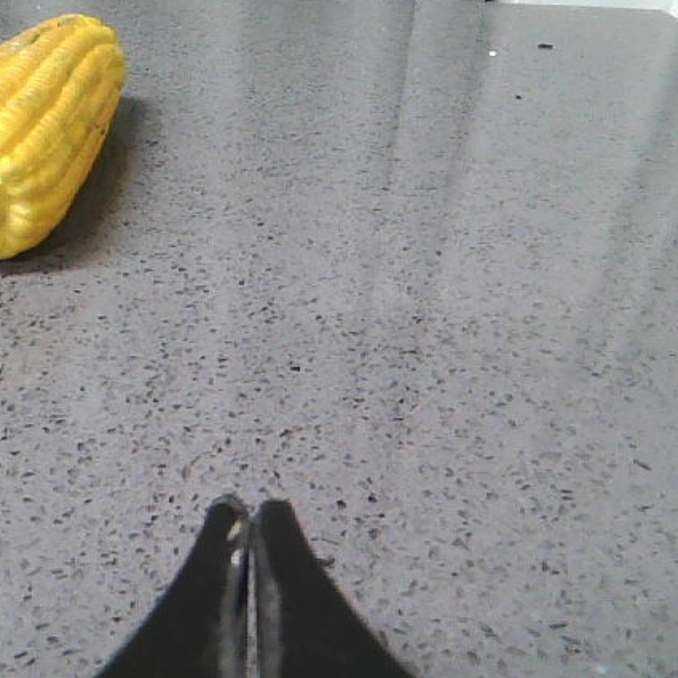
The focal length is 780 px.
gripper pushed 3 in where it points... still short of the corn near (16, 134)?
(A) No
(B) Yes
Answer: B
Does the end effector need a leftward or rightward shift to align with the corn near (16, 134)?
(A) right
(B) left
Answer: B
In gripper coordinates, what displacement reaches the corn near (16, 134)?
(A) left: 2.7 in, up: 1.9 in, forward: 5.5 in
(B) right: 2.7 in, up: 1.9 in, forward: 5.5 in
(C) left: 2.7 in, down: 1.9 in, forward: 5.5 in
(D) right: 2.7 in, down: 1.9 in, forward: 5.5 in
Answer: A
